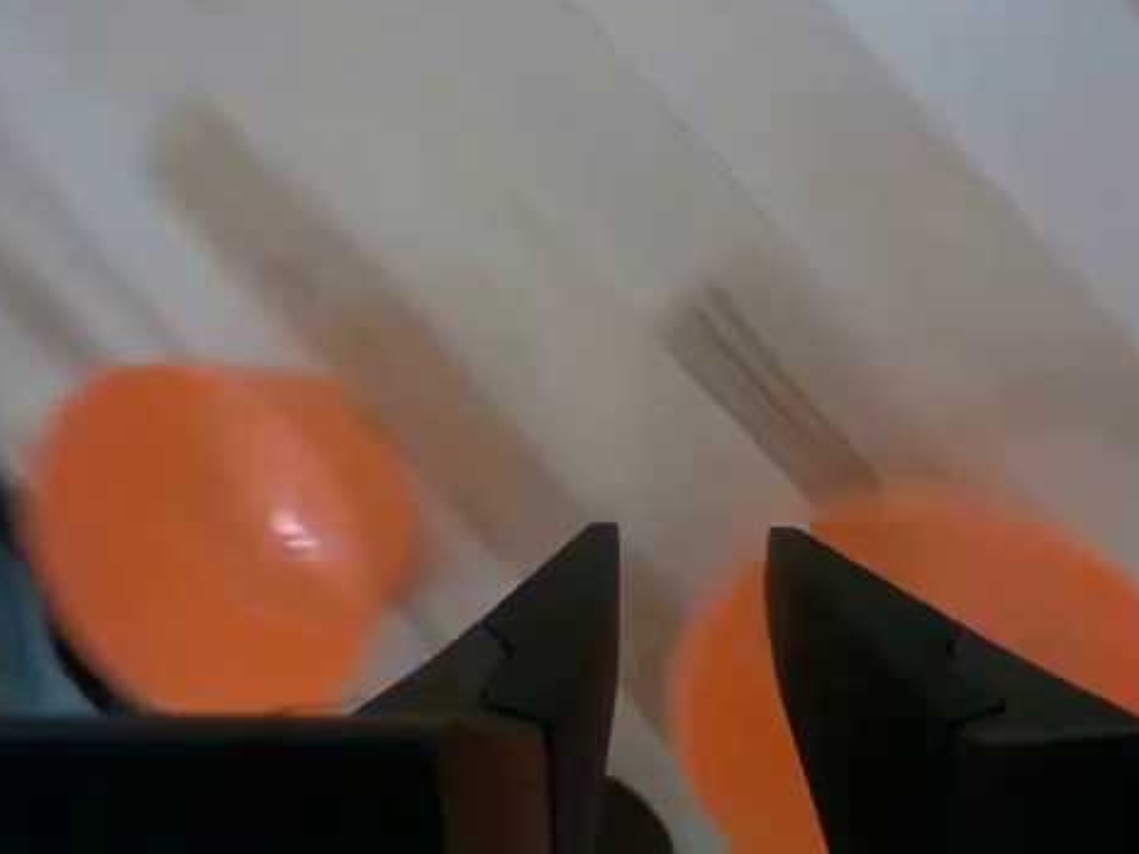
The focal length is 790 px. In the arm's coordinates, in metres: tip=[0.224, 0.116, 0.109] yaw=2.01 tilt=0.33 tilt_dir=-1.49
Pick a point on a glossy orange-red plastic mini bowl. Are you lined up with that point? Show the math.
Glossy orange-red plastic mini bowl: pixel (220, 533)
Spot straight below the gripper: (797, 382)
Error right in the picture ≈ -0.204 m
Error up in the picture ≈ -0.067 m
Picture right, in the arm's axes = (cos(yaw), sin(yaw)) = (cos(2.01), sin(2.01)) = (-0.425, 0.905)
Picture up, in the arm's axes = (-sin(yaw), cos(yaw)) = (-0.905, -0.425)
Move = error right · picture right + error up · picture up = -0.204 · (-0.425, 0.905) + (-0.067) · (-0.905, -0.425) = (0.147, -0.156) m
New position = tip + move = (0.224, 0.116) + (0.147, -0.156) = (0.371, -0.040) m
Distance to move = √(0.147² + (-0.156)²) = 0.214 m
Lined up (within 0.02 m)? 0.214 ≥ 0.02, so no
